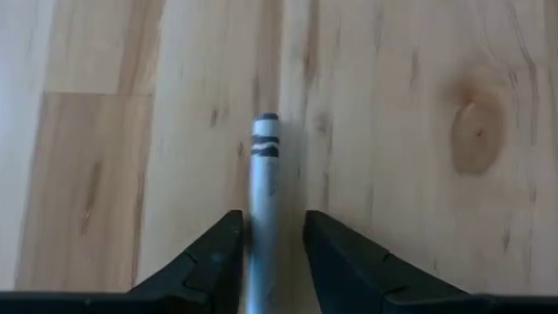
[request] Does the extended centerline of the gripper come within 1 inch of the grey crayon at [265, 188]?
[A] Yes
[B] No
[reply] A
